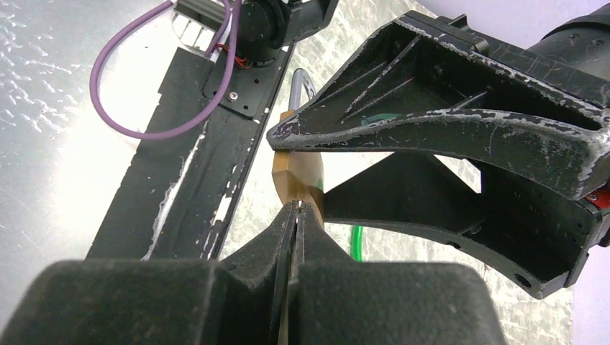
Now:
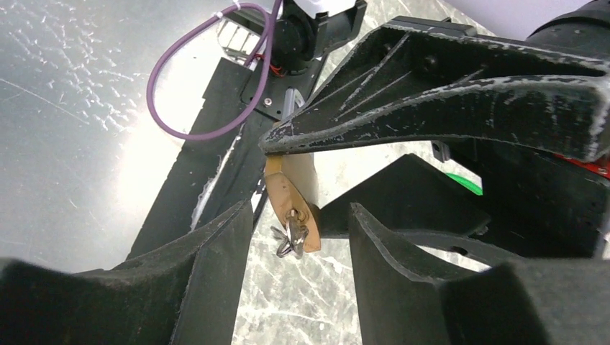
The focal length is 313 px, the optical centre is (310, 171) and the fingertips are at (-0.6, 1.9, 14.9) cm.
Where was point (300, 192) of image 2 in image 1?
[306, 186]
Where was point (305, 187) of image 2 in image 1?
[310, 184]
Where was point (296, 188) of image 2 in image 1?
[302, 183]
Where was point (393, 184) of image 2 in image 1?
[396, 174]
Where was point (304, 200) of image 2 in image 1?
[309, 193]
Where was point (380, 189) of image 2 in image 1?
[383, 178]
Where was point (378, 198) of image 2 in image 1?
[381, 187]
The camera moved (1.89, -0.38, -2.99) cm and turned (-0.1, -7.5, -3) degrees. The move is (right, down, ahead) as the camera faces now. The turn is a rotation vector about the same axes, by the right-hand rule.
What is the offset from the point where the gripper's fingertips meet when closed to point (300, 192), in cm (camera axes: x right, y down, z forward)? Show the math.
Match in image 1: (306, 186)
Lens distortion: small
Without the rotation = (306, 186) rotated by (0.1, 7.5, 3) degrees = (346, 186)
Shift in x = 346 - 300 = 46 px
Pixels from centre = 346 - 310 = 36 px
Depth = (focal length · move right - pixels from centre · move ahead) / shift = (313 · 1.89 - 36 · (-2.99)) / 46 = (591.57 - (-107.64)) / 46 = 699.21 / 46 = 15.2 cm
Right of the camera = (x - centre x) · depth / focal length = (300 - 310) · 15.2 / 313 = -0.5 cm
Down from the camera = (y - centre y) · depth / focal length = (192 - 171) · 15.2 / 313 = 1.0 cm
From the fingertips = (right, down, depth) - fingertips = (-0.5, 1.0, 15.2) - (-0.6, 1.9, 14.9) = (0.1, -0.9, 0.3) cm
Between the fingers? maybe
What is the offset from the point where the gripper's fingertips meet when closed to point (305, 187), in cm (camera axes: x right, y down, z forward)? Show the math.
Match in image 1: (310, 184)
Lens distortion: small
Without the rotation = (310, 184) rotated by (0.1, 7.5, 3) degrees = (351, 185)
Shift in x = 351 - 305 = 46 px
Pixels from centre = 351 - 310 = 41 px
Depth = (focal length · move right - pixels from centre · move ahead) / shift = (313 · 1.89 - 41 · (-2.99)) / 46 = (591.57 - (-122.59)) / 46 = 714.16 / 46 = 15.5 cm
Right of the camera = (x - centre x) · depth / focal length = (305 - 310) · 15.5 / 313 = -0.2 cm
Down from the camera = (y - centre y) · depth / focal length = (187 - 171) · 15.5 / 313 = 0.8 cm
From the fingertips = (right, down, depth) - fingertips = (-0.2, 0.8, 15.5) - (-0.6, 1.9, 14.9) = (0.4, -1.1, 0.6) cm
Between the fingers? maybe
